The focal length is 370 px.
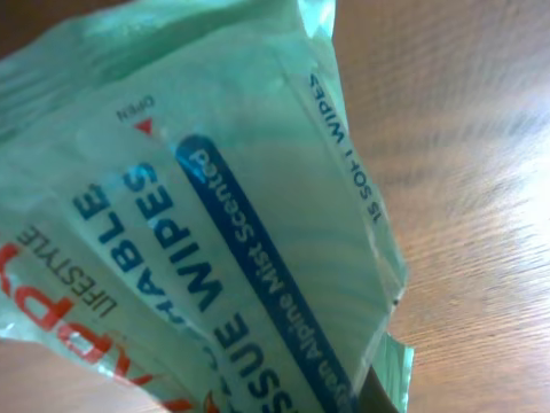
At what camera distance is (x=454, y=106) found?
0.327ft

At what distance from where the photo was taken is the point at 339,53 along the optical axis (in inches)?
3.90

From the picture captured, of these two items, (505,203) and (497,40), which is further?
(505,203)

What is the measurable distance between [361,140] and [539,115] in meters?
0.048

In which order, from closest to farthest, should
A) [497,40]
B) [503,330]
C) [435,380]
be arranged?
1. [497,40]
2. [503,330]
3. [435,380]

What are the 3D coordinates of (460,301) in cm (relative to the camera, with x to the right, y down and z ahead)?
(6.8, 3.5, 13.3)

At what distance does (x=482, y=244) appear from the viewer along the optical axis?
0.120 meters

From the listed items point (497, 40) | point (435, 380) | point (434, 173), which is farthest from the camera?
point (435, 380)

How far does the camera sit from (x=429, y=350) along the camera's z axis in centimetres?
14.9

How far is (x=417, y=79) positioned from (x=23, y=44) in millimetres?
117

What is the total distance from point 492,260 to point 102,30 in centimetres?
14.1

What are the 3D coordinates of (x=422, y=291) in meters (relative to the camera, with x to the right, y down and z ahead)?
(0.054, 0.031, 0.134)

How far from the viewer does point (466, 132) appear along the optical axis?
10.3 cm

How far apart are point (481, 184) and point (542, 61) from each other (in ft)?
0.119

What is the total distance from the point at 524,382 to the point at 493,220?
3.31 inches

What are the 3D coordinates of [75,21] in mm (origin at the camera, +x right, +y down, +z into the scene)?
(-57, -53, 109)

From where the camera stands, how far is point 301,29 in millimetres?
95

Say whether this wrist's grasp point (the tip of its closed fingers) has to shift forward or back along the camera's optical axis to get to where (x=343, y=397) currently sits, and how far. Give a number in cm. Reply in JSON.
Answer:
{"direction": "back", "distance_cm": 3.4}

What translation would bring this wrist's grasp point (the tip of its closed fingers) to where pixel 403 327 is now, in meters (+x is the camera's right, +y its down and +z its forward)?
(0.046, 0.013, 0.050)

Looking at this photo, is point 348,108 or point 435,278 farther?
point 435,278

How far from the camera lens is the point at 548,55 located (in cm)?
8.9

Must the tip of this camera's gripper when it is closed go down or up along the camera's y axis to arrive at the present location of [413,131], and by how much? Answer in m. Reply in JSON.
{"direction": "up", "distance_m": 0.056}

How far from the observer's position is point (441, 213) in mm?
117

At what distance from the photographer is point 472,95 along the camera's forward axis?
98 millimetres

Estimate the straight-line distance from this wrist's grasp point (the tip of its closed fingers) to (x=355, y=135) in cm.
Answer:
6.1

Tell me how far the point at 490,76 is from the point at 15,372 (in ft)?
0.878
